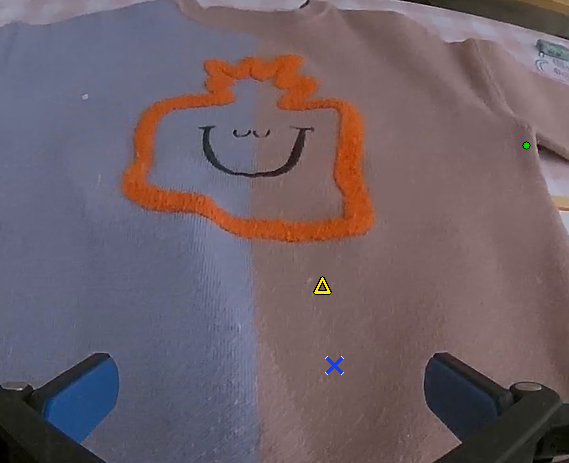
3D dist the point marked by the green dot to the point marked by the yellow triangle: 19.2 cm
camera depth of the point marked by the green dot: 30.6 cm
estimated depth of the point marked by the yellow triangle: 22.3 cm
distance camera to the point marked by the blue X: 19.5 cm
